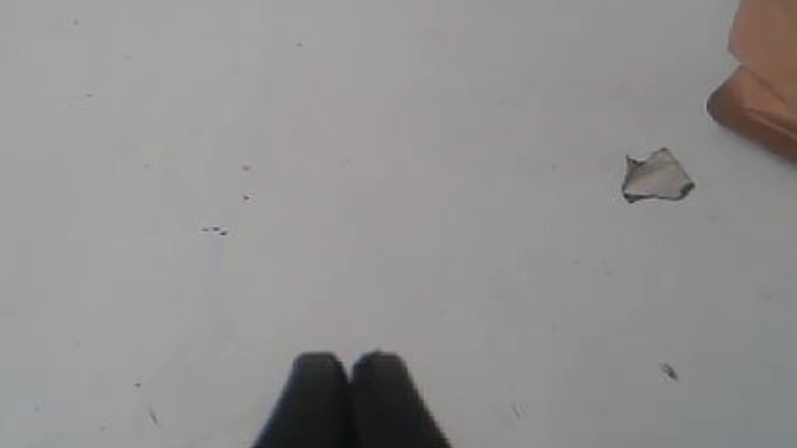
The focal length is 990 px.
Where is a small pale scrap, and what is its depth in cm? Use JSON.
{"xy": [655, 177], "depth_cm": 31.4}
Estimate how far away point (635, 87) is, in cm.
34.5
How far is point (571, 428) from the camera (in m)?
0.259
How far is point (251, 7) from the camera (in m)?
0.427
